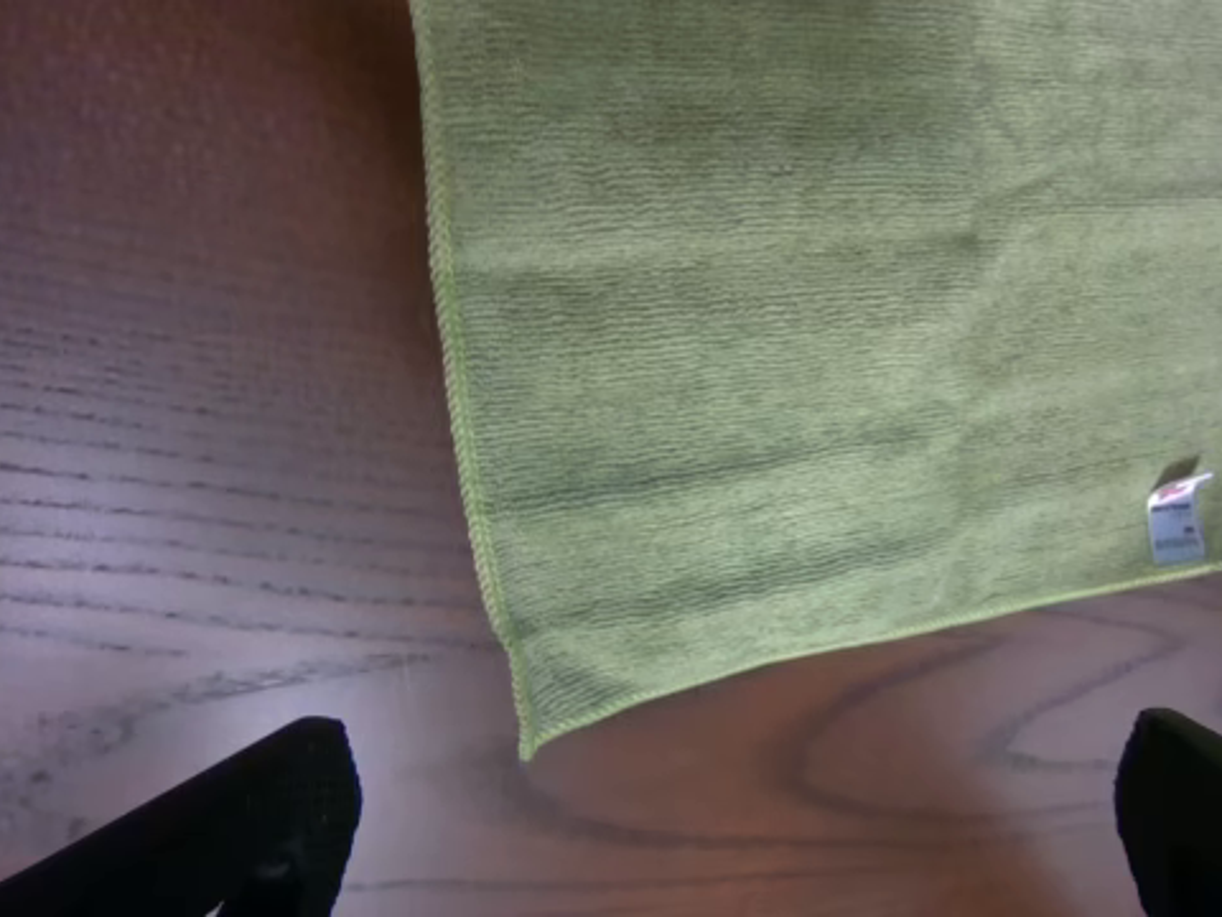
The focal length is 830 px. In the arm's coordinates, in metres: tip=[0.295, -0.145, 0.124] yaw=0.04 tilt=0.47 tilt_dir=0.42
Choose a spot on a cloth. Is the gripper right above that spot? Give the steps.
Cloth: pixel (864, 243)
Where the gripper would land: (496, 454)
Offset right in the picture ≈ 0.105 m
Offset up in the picture ≈ 0.053 m
Picture right, in the arm's axes = (cos(yaw), sin(yaw)) = (cos(0.04), sin(0.04)) = (0.999, 0.040)
Picture up, in the arm's axes = (-sin(yaw), cos(yaw)) = (-0.040, 0.999)
Move = offset right × picture right + offset up × picture up = 0.105 × (0.999, 0.040) + 0.053 × (-0.040, 0.999) = (0.103, 0.057) m
Goal = tip + move = (0.295, -0.145) + (0.103, 0.057) = (0.398, -0.088) m
Length of the move = √(0.103² + 0.057²) = 0.118 m
Lined up (within 0.02 m)? 0.118 ≥ 0.02, so no
